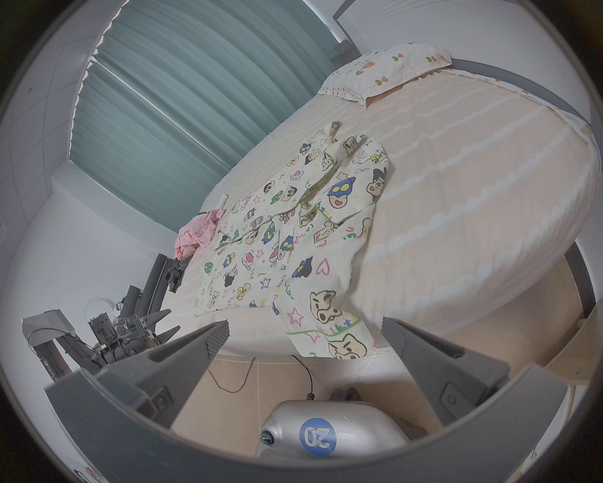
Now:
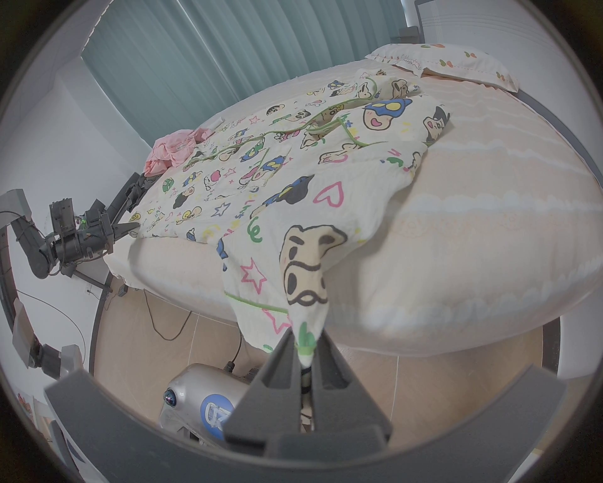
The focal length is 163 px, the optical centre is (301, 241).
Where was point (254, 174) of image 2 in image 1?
[277, 254]
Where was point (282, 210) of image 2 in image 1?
[302, 281]
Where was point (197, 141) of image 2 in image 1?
[214, 222]
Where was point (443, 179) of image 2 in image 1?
[386, 228]
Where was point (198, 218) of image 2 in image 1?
[251, 291]
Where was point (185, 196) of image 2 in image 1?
[231, 276]
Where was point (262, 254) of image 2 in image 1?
[298, 304]
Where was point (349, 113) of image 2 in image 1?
[320, 200]
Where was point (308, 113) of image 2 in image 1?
[295, 189]
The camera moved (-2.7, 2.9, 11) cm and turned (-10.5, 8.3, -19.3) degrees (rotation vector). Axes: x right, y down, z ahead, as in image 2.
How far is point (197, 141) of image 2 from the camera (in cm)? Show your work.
In image 1: (214, 222)
Lens distortion: too large to triangulate
Estimated depth ~ 52.0 cm
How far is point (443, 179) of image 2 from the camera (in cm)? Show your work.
In image 1: (386, 228)
Lens distortion: too large to triangulate
Estimated depth ~ 10.1 cm
